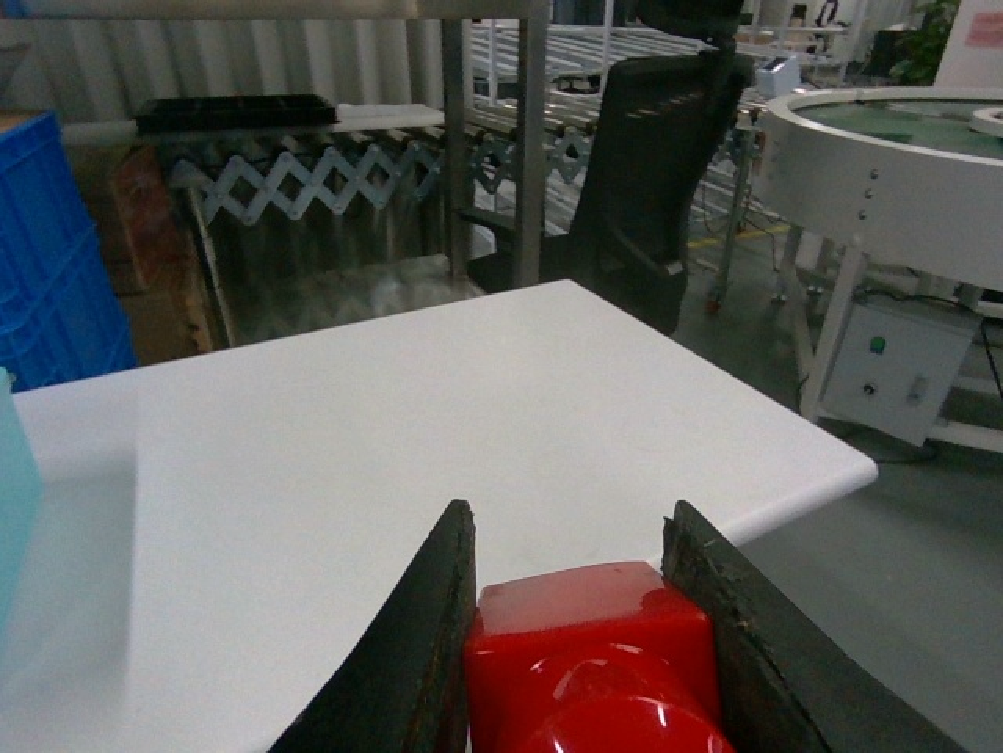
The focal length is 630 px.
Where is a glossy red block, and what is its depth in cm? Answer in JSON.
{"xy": [588, 643], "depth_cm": 7.4}
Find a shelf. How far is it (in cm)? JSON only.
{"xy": [532, 141], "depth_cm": 105.4}
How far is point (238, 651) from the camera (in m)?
0.388
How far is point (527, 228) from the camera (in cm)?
111.8
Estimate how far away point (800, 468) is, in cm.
56.5
